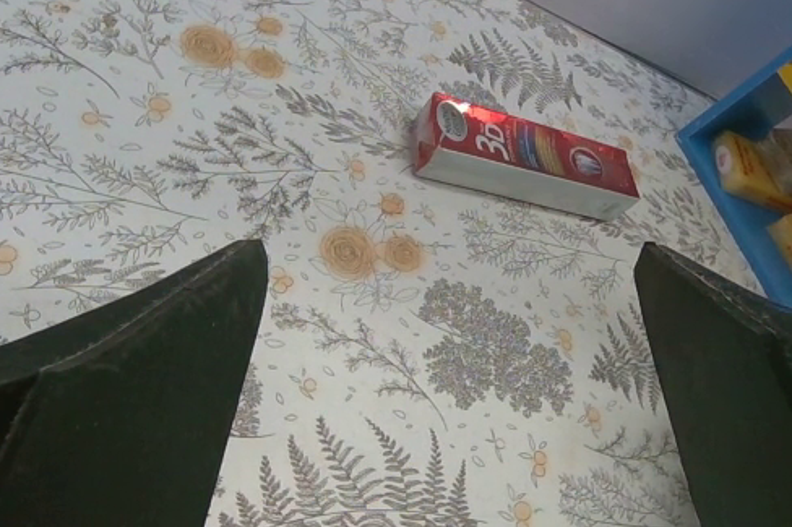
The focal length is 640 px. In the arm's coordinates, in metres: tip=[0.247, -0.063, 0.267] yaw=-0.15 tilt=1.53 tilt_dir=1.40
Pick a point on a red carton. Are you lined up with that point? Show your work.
Red carton: at (523, 158)
Going straight down, the gripper lands at: (204, 471)
Gap right in the picture ≈ 0.178 m
Gap up in the picture ≈ 0.246 m
Picture right, in the arm's axes = (cos(yaw), sin(yaw)) = (cos(-0.15), sin(-0.15)) = (0.989, -0.149)
Picture up, in the arm's axes = (-sin(yaw), cos(yaw)) = (0.149, 0.989)
Move = gap right · picture right + gap up · picture up = 0.178 · (0.989, -0.149) + 0.246 · (0.149, 0.989) = (0.213, 0.217) m
Target = tip + move = (0.247, -0.063) + (0.213, 0.217) = (0.460, 0.154) m
Distance to move = √(0.213² + 0.217²) = 0.304 m
Lined up (within 0.02 m)? 0.304 ≥ 0.02, so no
